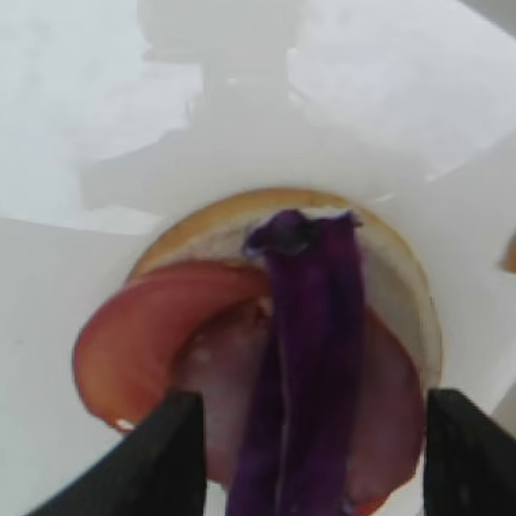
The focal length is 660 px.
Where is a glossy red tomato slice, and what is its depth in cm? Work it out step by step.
Location: (141, 351)
Edges: (80, 398), (235, 266)
Span in pixels = sqrt((235 - 80)^2 + (398 - 266)^2) = 204 px
Physical span ≈ 5.3 cm
Distance from the camera = focal length * physical span / span in pixels = 660 * 5.3 / 204 = 17.1 cm
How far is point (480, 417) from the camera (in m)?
0.104
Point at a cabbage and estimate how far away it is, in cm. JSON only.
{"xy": [304, 397], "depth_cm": 14.2}
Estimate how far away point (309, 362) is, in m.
0.140
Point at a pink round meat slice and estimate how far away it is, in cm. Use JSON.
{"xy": [386, 413], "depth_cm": 15.9}
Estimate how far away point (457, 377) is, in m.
0.200
